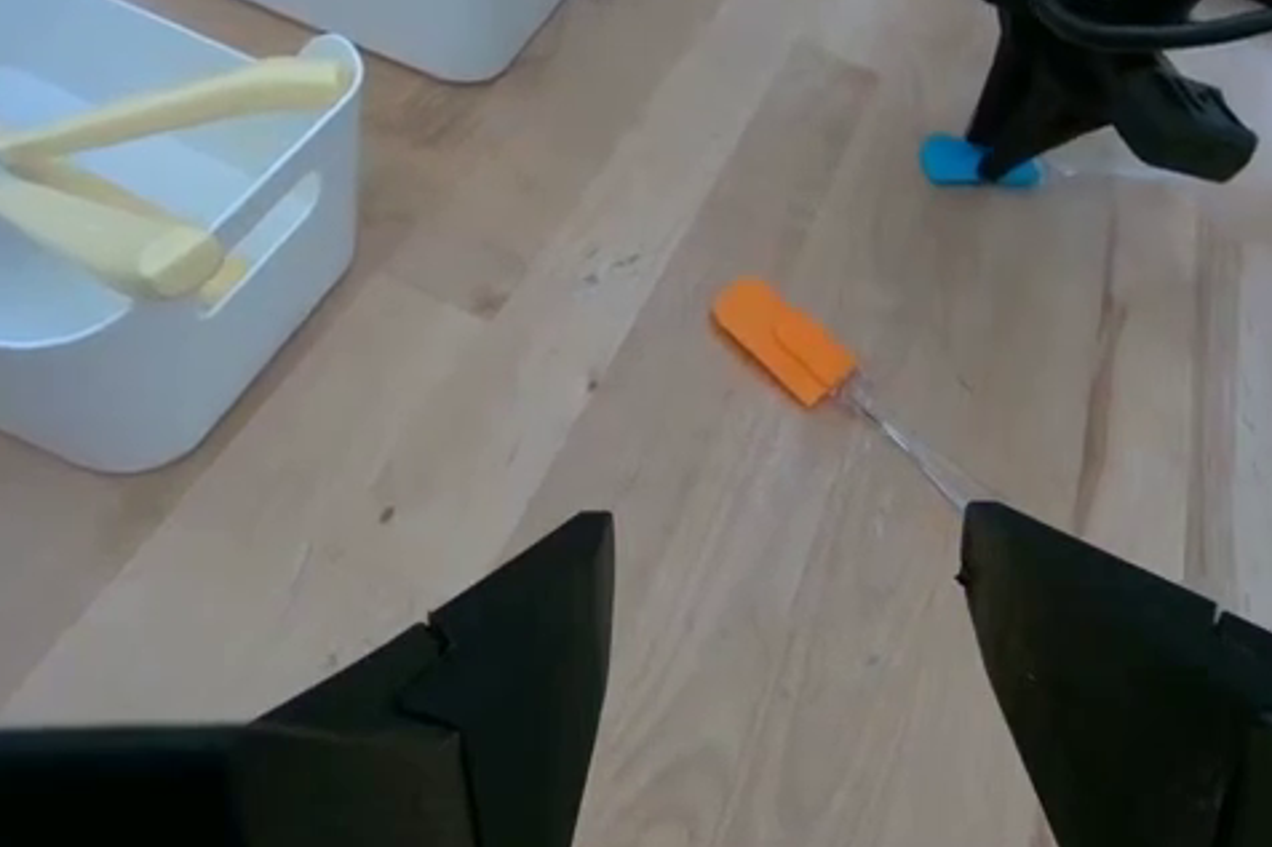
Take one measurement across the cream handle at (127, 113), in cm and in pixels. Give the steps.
Physical size: about 10.8 cm
Endpoints: (1, 137), (348, 74)
Size in pixels = sqrt((348 - 1)^2 + (137 - 74)^2) = 353 px
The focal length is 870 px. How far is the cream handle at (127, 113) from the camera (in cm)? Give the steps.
Depth = focal length * physical size / size in pixels = 870 * 10.8 / 353 = 26.6 cm
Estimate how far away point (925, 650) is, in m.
0.29
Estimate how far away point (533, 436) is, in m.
0.30
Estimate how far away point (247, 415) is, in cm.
27.8
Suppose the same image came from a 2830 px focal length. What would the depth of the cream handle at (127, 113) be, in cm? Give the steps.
Depth = focal length * physical size / size in pixels = 2830 * 10.8 / 353 = 86.6 cm
